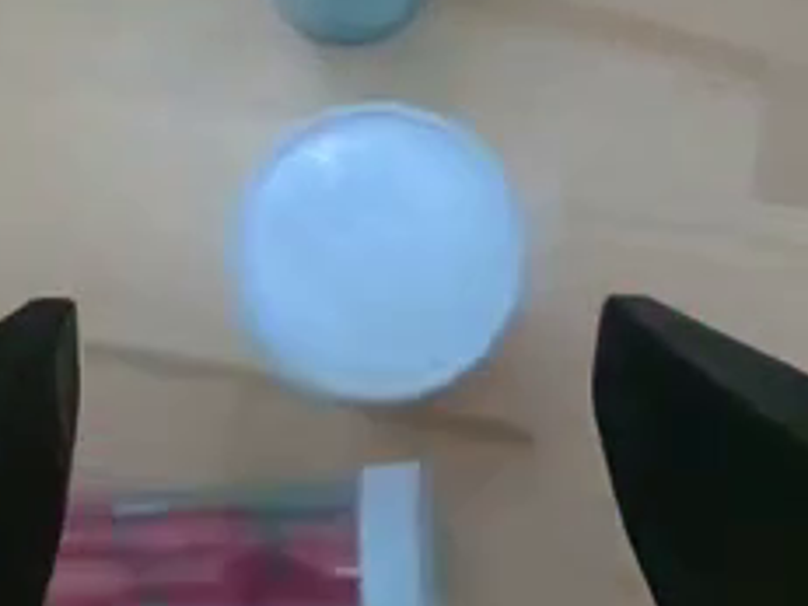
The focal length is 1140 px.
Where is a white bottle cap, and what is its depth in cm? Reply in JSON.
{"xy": [383, 236], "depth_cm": 10.0}
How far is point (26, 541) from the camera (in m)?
0.088
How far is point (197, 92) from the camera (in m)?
0.170
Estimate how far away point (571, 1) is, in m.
0.162
